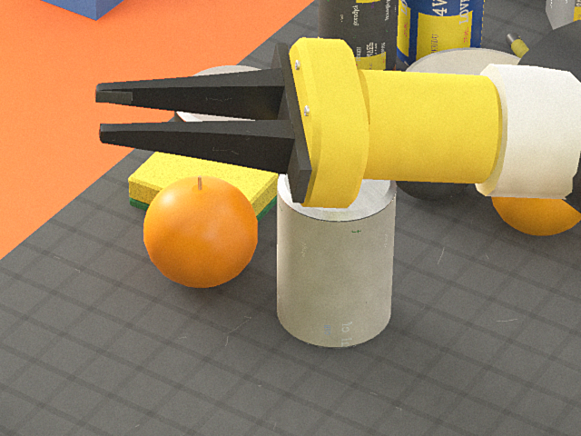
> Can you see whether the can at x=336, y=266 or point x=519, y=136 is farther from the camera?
the can at x=336, y=266
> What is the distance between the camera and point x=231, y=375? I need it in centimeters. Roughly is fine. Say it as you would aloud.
one hundred forty-one centimetres
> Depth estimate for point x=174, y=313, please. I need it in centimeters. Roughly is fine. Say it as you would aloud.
one hundred forty-six centimetres
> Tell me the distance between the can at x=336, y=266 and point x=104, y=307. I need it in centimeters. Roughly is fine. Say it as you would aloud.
seventeen centimetres
